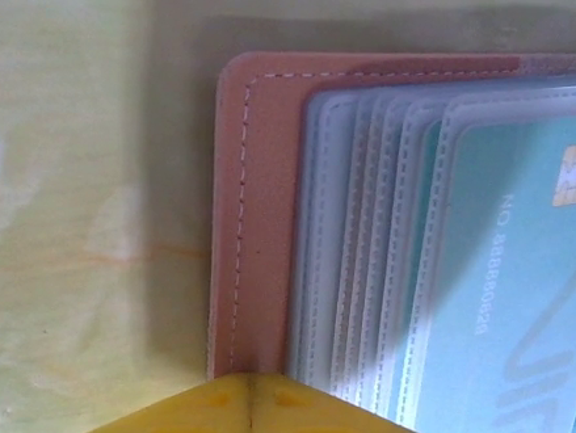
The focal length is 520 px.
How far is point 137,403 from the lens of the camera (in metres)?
0.09

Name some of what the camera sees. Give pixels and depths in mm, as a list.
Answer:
- teal credit card (521, 312): 101 mm

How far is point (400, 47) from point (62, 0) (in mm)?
54

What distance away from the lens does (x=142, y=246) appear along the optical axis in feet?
0.25

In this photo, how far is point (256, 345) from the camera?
0.09 metres

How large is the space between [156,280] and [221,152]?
2.3 centimetres

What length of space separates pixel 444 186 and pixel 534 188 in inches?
0.77

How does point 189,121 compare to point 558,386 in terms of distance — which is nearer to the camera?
point 189,121

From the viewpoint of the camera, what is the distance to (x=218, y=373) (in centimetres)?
8.8

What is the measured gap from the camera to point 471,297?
3.68 inches

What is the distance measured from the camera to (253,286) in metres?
0.08

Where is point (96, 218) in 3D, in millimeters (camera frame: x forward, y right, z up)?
(72, -27, 0)

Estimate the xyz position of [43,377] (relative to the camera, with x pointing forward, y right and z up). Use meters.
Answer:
(0.076, -0.037, -0.024)

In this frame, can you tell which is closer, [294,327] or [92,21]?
[92,21]

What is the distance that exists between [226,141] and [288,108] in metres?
0.01

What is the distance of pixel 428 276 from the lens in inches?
3.45

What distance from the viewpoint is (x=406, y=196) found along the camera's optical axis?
8.1cm
